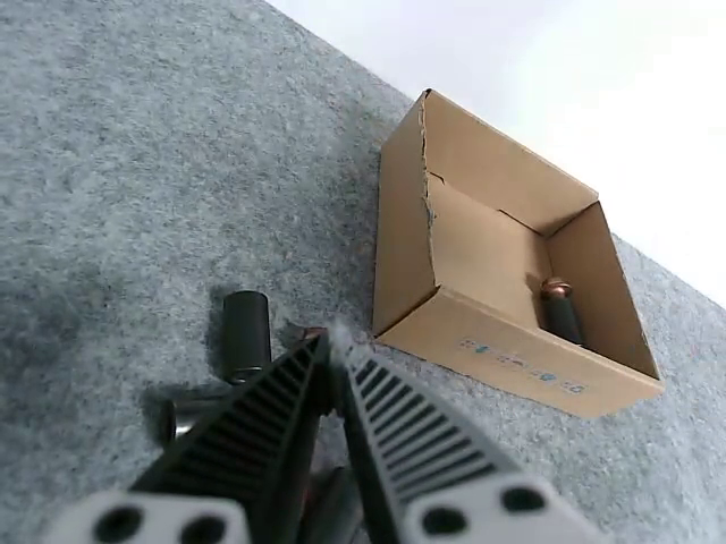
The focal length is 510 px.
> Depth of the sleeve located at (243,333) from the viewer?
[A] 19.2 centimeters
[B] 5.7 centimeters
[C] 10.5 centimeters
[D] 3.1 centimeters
[A]
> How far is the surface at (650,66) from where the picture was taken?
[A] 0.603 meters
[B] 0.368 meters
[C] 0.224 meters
[B]
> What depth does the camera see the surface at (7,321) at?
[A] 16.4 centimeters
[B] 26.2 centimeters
[A]
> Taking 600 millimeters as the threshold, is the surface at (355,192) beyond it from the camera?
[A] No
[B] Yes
[A]
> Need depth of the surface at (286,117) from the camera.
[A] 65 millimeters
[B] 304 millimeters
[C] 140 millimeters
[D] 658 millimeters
[B]
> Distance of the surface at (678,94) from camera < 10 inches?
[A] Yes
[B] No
[B]
